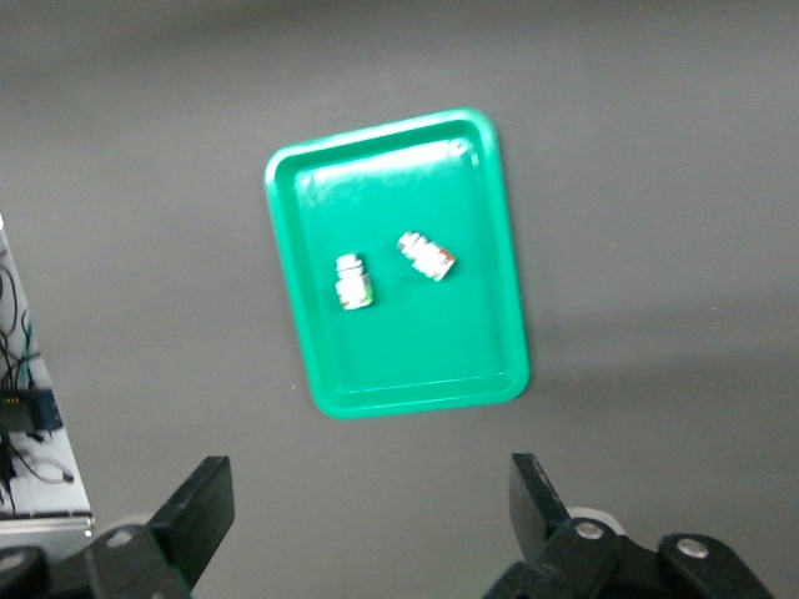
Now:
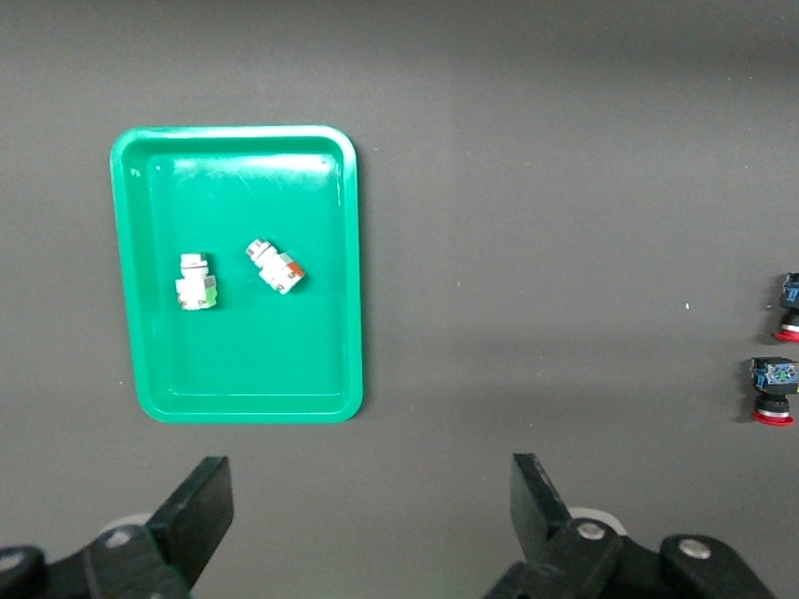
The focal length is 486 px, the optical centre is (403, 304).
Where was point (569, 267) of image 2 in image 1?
[738, 207]
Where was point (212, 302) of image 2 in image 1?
[371, 299]
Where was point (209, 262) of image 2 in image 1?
[363, 261]
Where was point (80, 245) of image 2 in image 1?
[245, 265]
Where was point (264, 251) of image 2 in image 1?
[415, 242]
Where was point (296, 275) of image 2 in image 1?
[449, 260]
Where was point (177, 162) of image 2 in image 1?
[322, 172]
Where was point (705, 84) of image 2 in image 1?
out of view
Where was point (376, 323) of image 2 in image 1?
[531, 298]
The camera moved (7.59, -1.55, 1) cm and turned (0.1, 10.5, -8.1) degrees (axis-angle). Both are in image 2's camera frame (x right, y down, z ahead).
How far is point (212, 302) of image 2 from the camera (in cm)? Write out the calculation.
Same point in image 1: (371, 299)
Lens distortion: small
Corrected for the turn = (371, 299) rotated by (-0.1, -10.5, 8.1) degrees = (281, 289)
Shift in x = 281 - 212 = 69 px
Pixels from centre = 281 - 403 = -122 px
Depth = (focal length * move right - pixels from centre * move ahead) / shift = (486 * 7.59 - (-122) * 1) / 69 = (3688.74 - (-122)) / 69 = 3810.74 / 69 = 55.2 cm
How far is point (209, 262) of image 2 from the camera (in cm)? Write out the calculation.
Same point in image 1: (363, 261)
Lens distortion: small
Corrected for the turn = (363, 261) rotated by (-0.1, -10.5, 8.1) degrees = (278, 249)
Shift in x = 278 - 209 = 69 px
Pixels from centre = 278 - 403 = -125 px
Depth = (focal length * move right - pixels from centre * move ahead) / shift = (486 * 7.59 - (-125) * 1) / 69 = (3688.74 - (-125)) / 69 = 3813.74 / 69 = 55.3 cm
